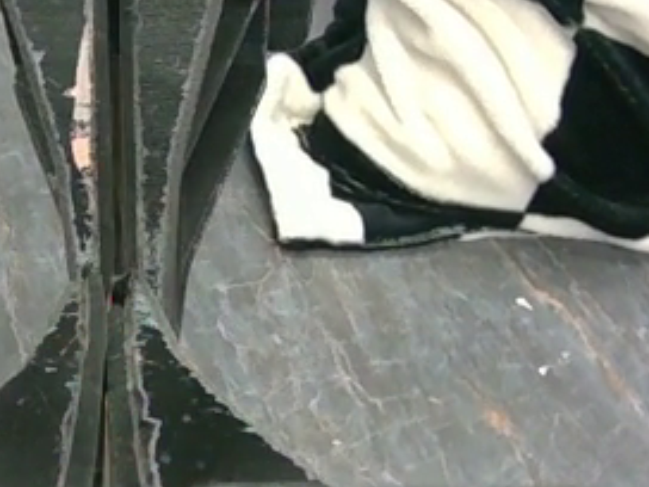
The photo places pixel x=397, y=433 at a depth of 55cm.
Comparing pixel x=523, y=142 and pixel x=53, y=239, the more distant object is pixel x=523, y=142.
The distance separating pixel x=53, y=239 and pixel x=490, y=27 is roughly 26cm.
